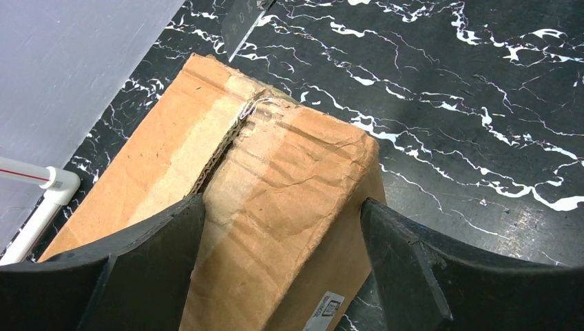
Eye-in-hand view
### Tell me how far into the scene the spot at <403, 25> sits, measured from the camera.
~14.6 inches

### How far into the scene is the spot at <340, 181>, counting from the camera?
~4.9 inches

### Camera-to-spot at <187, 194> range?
~5.8 inches

